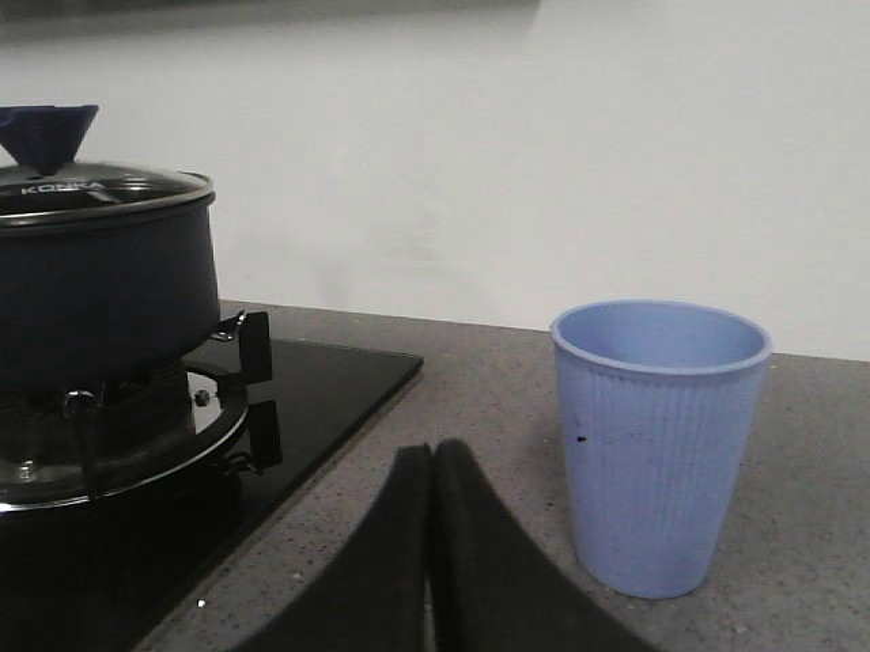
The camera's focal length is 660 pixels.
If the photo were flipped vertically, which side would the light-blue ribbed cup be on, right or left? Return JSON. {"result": "right"}
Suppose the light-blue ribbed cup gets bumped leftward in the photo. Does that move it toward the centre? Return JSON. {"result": "yes"}
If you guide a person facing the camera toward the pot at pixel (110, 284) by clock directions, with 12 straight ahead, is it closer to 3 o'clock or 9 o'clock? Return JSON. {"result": "3 o'clock"}
